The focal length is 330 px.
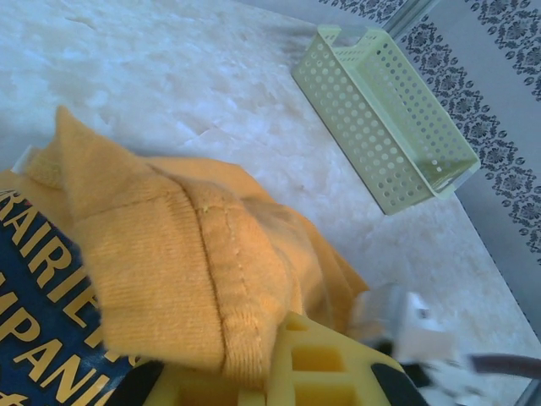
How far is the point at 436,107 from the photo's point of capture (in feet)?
1.88

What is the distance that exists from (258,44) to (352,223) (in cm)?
31.0

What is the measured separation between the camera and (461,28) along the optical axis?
0.65m

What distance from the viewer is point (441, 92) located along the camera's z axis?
69.8 centimetres

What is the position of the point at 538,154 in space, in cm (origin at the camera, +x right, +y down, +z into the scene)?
(48.5, -9.1, 58.2)

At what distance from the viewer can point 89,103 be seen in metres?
0.32

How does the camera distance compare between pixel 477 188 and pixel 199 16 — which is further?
pixel 477 188

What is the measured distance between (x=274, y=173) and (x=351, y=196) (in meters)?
0.13

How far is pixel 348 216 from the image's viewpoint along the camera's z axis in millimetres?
444

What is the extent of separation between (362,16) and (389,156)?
0.42 meters

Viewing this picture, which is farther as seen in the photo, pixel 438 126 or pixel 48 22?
pixel 438 126

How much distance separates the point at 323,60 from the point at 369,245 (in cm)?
26.6

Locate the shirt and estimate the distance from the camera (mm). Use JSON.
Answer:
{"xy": [169, 271], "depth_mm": 61}

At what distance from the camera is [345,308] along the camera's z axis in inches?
12.98

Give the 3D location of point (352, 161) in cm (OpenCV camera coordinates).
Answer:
(13.0, -6.6, 49.3)

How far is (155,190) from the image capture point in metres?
0.07

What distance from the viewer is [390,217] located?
491mm

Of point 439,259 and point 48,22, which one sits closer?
point 48,22
